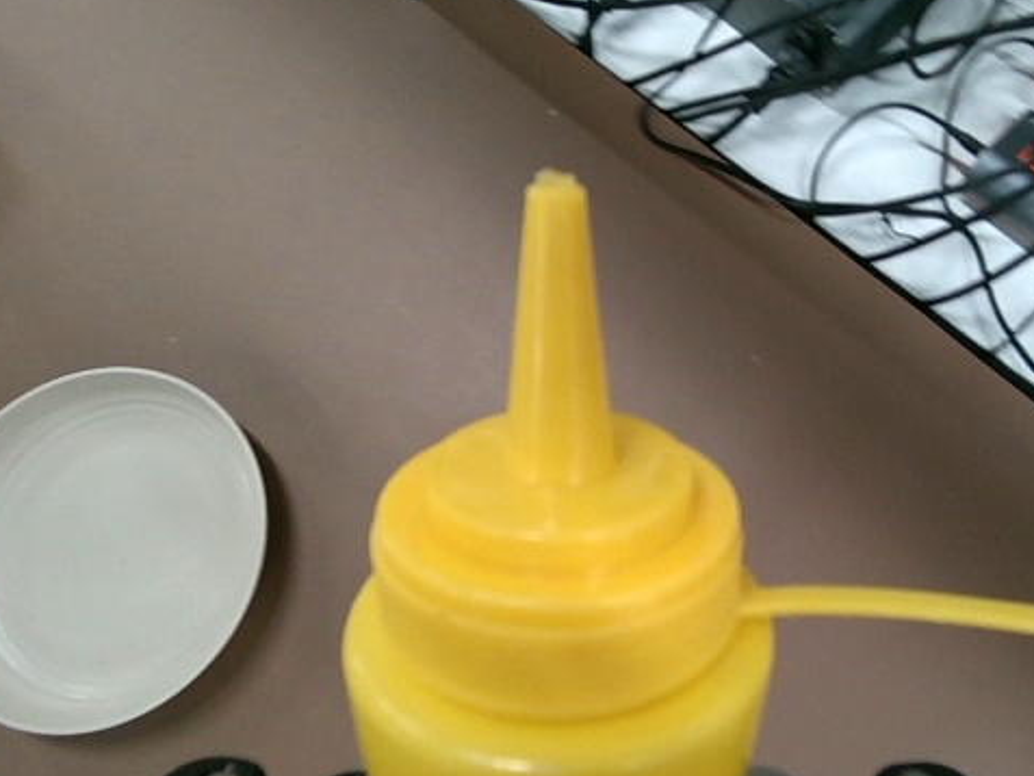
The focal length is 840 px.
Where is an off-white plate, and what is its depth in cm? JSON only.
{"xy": [102, 506], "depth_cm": 47.7}
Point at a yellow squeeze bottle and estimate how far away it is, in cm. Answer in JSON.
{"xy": [556, 647], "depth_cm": 7.7}
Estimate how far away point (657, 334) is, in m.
0.486
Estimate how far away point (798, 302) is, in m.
0.485
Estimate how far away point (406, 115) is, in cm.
53.3
